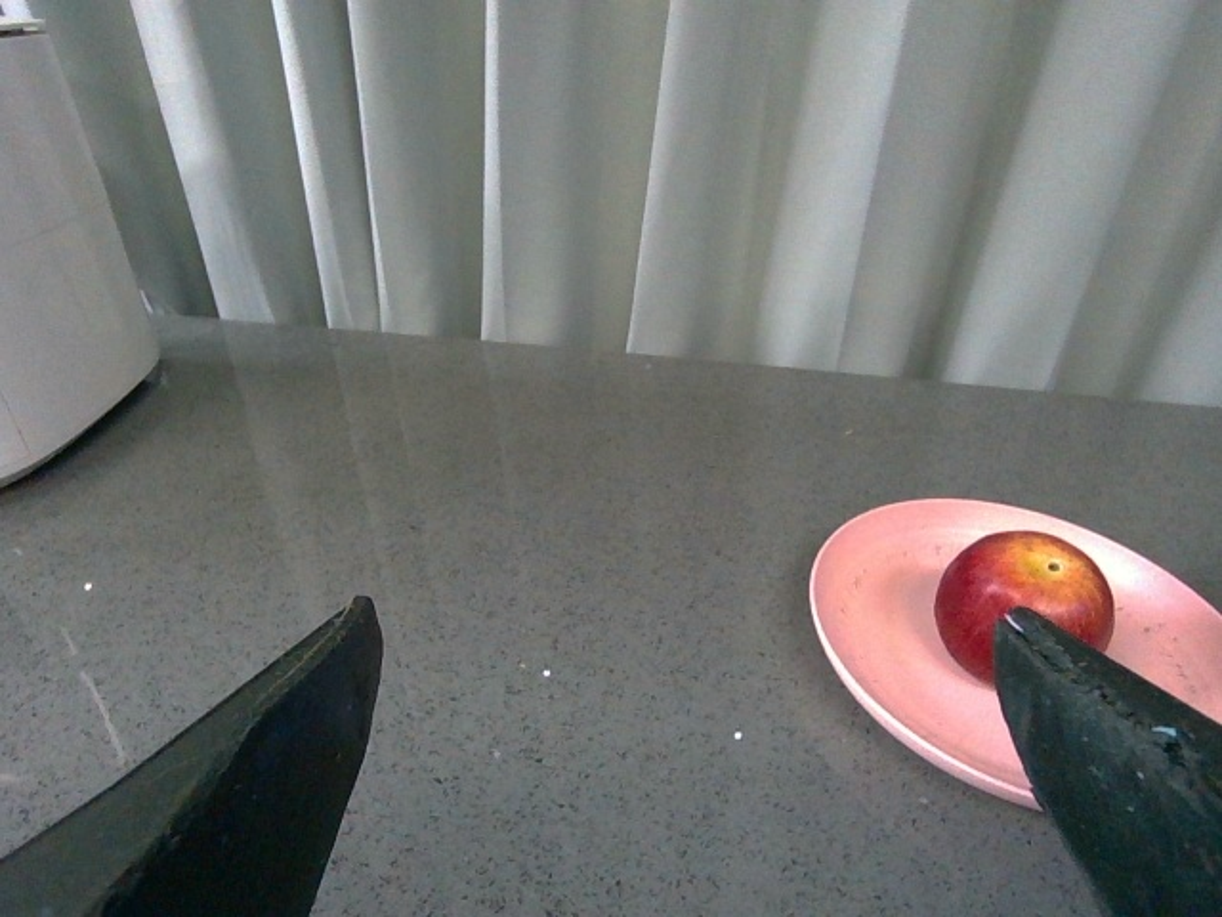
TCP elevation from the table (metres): 0.23
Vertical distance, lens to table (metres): 0.30
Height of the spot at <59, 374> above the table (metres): 0.07
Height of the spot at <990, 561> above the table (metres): 0.06
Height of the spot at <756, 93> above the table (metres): 0.24
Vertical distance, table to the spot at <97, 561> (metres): 0.00
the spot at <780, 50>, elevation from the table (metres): 0.27
